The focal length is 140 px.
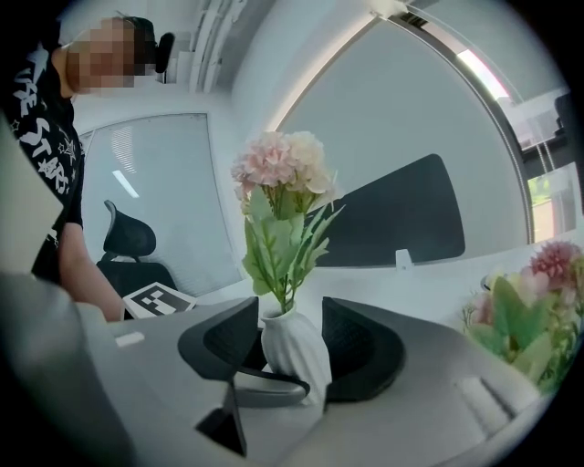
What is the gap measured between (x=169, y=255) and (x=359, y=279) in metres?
1.056

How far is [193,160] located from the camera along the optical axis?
892 mm

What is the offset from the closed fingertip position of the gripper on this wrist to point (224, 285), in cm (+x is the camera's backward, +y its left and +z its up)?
(-75.6, 45.6, -33.4)

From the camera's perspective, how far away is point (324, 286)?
40.8 centimetres

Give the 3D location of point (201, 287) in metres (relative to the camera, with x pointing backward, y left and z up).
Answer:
(-0.791, 0.602, -0.388)

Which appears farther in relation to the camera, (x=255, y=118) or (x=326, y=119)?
(x=255, y=118)

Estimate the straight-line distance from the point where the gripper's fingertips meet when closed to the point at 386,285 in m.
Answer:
0.299

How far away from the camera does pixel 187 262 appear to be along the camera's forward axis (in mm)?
777

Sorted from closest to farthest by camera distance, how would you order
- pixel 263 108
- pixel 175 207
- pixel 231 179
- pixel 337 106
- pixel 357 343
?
pixel 357 343 → pixel 337 106 → pixel 263 108 → pixel 175 207 → pixel 231 179

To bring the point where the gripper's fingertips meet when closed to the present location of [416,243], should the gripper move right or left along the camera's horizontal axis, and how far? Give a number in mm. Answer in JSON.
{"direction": "right", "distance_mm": 316}

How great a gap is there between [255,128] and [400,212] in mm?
1014

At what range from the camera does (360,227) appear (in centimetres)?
39.1

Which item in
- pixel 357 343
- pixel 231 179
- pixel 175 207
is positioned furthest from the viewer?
pixel 231 179

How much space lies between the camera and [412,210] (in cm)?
26.1

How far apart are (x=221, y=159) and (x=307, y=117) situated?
29.65 inches

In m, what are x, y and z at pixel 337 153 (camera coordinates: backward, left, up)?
(-0.560, -0.210, 0.348)

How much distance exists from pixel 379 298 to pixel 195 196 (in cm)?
114.4

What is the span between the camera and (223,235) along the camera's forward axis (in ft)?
3.030

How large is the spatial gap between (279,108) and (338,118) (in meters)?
0.450

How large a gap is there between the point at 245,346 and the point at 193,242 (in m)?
0.967

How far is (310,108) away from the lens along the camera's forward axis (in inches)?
23.22

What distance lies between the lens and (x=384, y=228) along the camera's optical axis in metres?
0.331

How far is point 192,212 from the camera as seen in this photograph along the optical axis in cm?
84.1

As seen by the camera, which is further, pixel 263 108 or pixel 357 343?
pixel 263 108

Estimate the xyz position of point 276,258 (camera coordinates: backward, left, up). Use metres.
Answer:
(-0.109, 0.012, -0.023)

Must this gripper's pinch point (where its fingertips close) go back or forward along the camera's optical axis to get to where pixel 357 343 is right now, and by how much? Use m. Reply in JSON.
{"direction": "back", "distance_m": 0.042}

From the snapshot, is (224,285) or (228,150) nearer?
(224,285)
